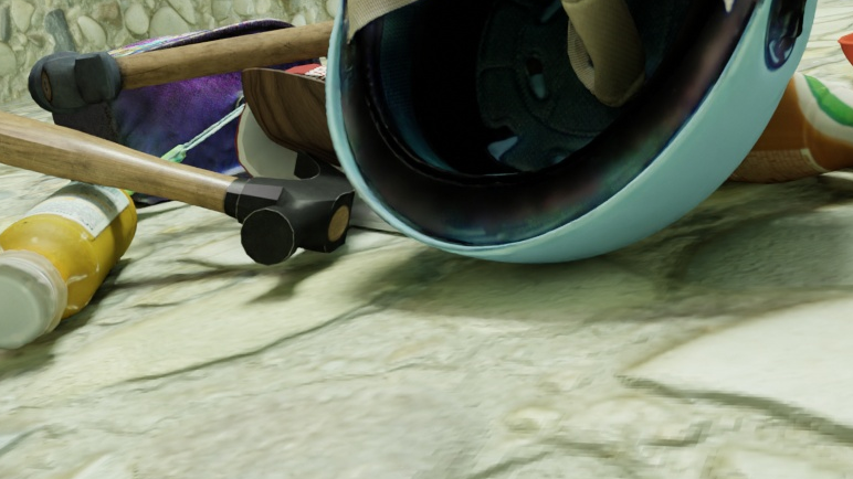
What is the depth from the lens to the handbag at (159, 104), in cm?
88.8
